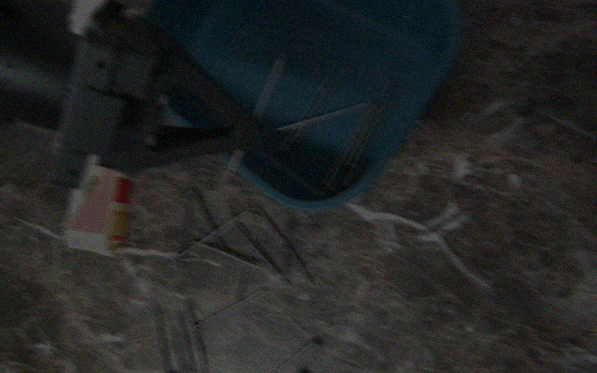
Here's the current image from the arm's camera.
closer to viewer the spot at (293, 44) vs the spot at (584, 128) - The spot at (584, 128)
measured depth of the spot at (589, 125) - 274 mm
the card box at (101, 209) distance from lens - 360 mm
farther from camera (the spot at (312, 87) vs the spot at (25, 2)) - The spot at (312, 87)
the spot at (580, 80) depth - 278 mm
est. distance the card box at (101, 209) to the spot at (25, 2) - 252 mm
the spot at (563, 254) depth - 268 mm
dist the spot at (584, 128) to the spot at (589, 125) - 4 mm
